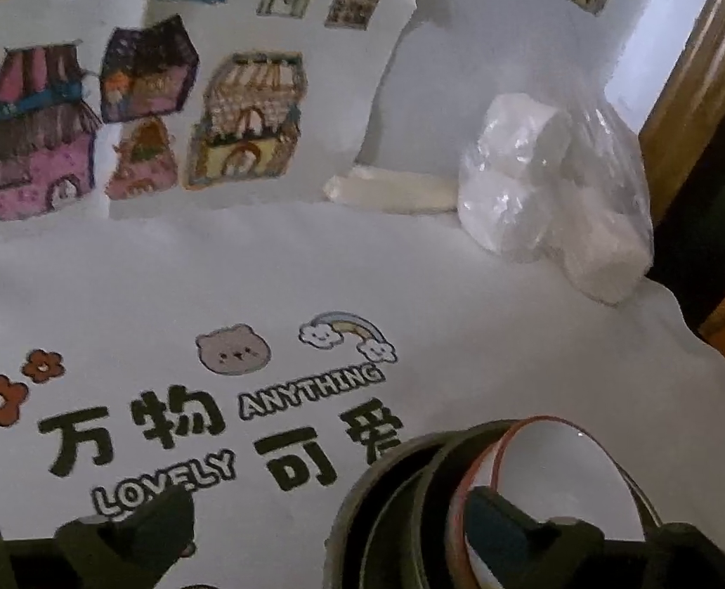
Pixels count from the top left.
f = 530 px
checking depth order, the spot at pixel column 149, row 230 or the white stick located at column 395, row 195 nearer the camera?

the spot at pixel column 149, row 230

Measured from the camera, is the spot at pixel column 256, row 417 farther than the spot at pixel column 663, row 462? True or false?

false

depth of the spot at pixel column 613, row 211

0.425 metres

